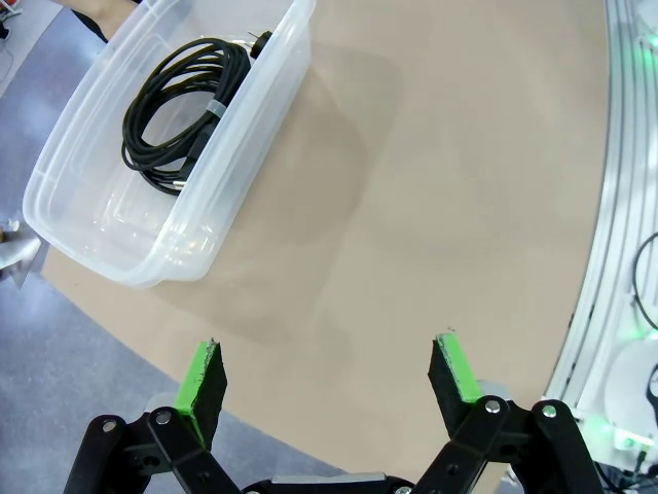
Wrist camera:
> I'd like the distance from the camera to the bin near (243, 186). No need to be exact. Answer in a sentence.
That's 35 cm.
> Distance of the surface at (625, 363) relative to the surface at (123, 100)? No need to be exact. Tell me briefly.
approx 73 cm
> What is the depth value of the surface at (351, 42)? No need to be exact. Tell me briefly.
Somewhere near 40 cm.
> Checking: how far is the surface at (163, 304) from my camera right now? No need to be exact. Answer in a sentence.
The camera is 36 cm from the surface at (163, 304).
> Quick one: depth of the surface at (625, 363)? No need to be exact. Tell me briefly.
About 38 cm from the camera.
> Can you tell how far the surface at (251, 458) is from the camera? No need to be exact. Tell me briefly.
Around 116 cm.
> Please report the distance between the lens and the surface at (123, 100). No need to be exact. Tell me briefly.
36 cm from the camera.
